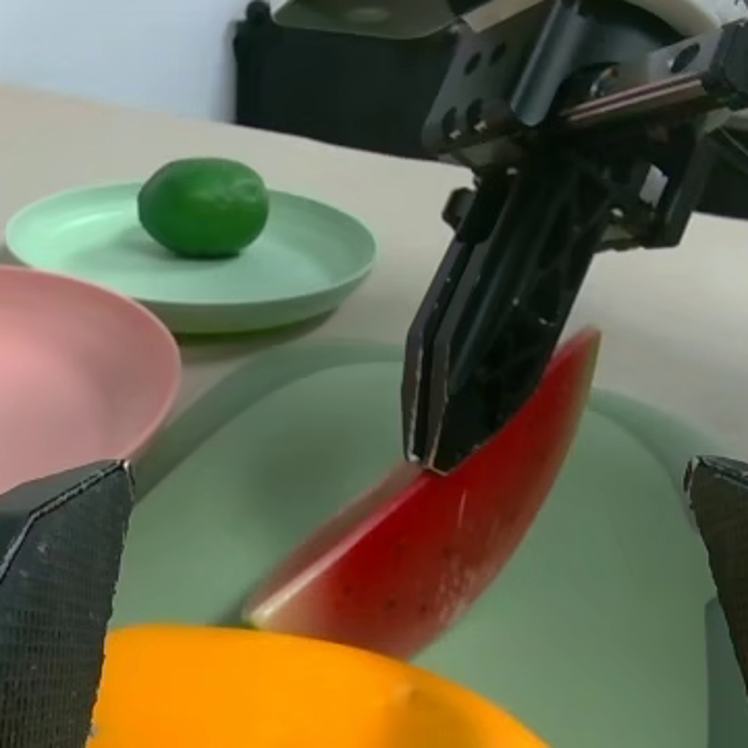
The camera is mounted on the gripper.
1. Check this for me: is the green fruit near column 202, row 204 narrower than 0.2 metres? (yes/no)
yes
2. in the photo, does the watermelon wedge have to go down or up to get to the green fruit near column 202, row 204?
up
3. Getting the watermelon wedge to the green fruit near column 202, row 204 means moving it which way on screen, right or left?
left
